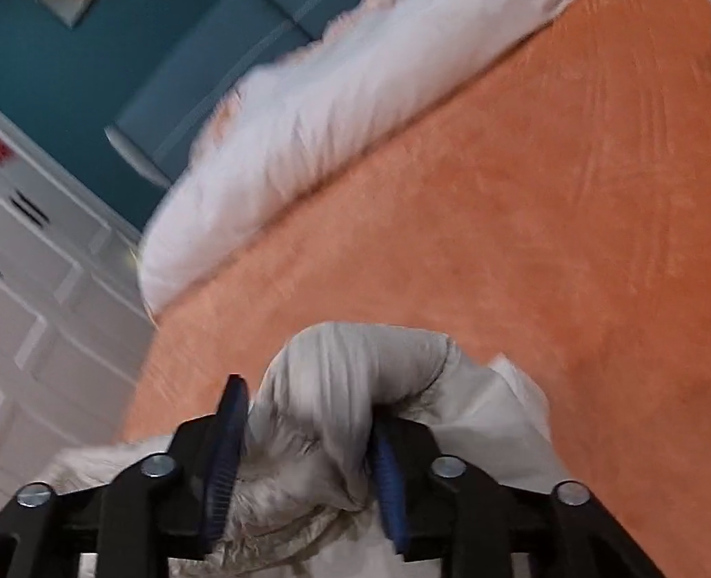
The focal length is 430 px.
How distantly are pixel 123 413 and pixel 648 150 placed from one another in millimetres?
1802

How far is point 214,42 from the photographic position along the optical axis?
1501 millimetres

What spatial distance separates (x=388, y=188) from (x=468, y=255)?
29.1 centimetres

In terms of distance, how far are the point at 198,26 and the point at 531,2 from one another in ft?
4.567

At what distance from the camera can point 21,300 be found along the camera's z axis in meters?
1.322

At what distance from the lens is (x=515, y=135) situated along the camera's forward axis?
1.817ft

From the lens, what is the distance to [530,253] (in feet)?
1.339

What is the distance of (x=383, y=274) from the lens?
22.46 inches

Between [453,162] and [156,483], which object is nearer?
[156,483]

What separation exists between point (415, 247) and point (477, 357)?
0.717ft

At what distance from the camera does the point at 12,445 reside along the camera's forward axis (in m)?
1.004

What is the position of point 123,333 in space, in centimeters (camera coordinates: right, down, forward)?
(-103.9, 20.6, 172.2)

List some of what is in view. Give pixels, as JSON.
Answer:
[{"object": "jacket", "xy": [359, 379]}]

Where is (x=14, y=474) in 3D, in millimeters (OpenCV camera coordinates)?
(-1078, 622, 957)

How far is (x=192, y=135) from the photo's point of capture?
1.689 meters

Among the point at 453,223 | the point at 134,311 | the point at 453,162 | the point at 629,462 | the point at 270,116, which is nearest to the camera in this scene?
the point at 629,462

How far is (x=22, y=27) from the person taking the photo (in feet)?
4.481

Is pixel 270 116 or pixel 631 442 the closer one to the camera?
pixel 631 442
